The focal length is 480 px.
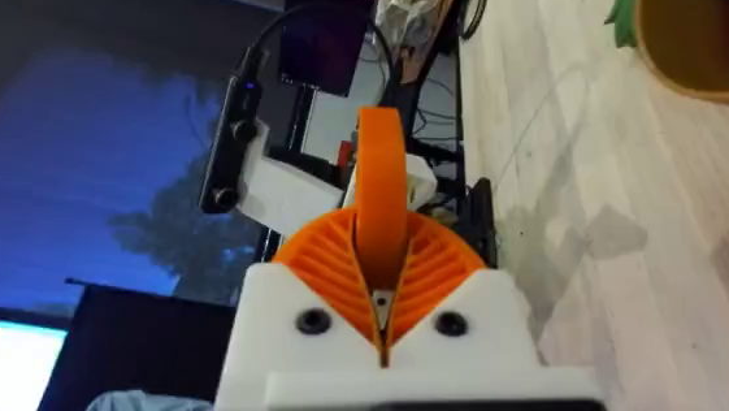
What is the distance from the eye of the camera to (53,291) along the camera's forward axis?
7.373 feet

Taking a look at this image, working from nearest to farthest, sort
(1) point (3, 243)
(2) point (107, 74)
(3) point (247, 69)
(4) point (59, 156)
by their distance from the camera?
(3) point (247, 69), (1) point (3, 243), (4) point (59, 156), (2) point (107, 74)

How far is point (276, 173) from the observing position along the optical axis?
39.9 cm

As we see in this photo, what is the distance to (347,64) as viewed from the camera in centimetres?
210.5

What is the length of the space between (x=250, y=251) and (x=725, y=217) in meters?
2.369

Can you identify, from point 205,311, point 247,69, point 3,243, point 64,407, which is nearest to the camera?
point 247,69

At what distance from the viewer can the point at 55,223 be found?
7.749 feet

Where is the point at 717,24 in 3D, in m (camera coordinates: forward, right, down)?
(0.216, 0.165, -0.085)

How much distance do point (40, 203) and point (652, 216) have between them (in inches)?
107.98

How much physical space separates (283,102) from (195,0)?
2.973ft

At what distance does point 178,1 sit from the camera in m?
2.962

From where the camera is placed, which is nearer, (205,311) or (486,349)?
(486,349)

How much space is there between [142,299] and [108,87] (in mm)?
1351

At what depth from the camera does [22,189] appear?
239.3cm

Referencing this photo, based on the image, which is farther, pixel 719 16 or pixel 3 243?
pixel 3 243

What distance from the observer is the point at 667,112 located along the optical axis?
321mm

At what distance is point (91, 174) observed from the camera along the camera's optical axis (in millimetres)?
2485

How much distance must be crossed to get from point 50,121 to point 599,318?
2926mm

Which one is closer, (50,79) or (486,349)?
(486,349)

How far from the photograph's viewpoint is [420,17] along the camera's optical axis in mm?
1416

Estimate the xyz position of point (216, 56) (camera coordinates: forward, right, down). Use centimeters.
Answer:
(288.2, -90.2, -90.9)

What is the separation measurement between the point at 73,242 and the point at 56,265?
0.421ft

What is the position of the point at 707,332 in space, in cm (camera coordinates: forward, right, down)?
(25.9, 18.7, 6.9)
